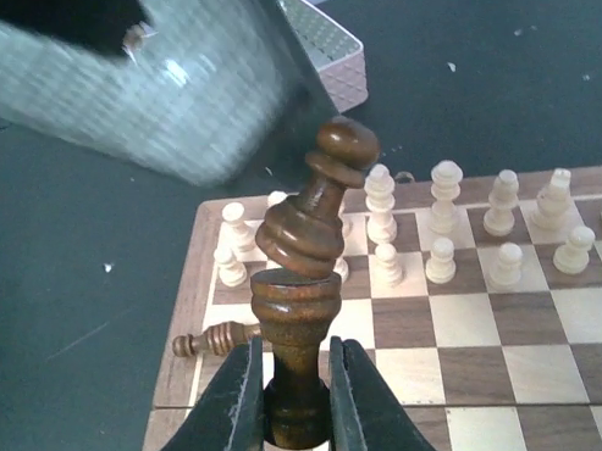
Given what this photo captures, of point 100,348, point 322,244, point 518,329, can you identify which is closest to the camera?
point 322,244

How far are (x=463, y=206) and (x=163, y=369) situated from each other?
200 millimetres

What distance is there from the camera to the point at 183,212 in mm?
365

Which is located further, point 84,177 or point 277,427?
point 84,177

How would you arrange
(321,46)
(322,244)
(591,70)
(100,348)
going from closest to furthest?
(322,244)
(100,348)
(591,70)
(321,46)

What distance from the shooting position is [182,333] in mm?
272

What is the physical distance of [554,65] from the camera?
0.406 meters

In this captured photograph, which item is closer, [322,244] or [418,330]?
[322,244]

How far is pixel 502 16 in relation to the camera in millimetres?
466

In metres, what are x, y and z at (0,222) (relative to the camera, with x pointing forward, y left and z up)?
(0.394, 0.256, 0.003)

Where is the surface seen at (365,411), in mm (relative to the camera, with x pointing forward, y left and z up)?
(65, -9, -25)

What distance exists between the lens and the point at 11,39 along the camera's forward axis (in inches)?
1.85

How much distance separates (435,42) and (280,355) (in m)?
0.441

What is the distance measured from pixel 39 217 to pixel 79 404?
18.1 centimetres

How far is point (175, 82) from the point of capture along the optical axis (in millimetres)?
48

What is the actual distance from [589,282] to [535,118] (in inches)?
6.44

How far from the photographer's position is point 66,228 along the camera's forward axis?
37.7cm

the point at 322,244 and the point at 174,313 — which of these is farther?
the point at 174,313

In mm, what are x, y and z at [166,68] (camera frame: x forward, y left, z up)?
(47, 14, 16)

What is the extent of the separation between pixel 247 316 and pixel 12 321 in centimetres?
18.0

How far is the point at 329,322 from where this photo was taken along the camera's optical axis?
0.283 ft

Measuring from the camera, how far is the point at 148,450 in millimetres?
235

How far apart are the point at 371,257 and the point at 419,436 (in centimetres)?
22.6
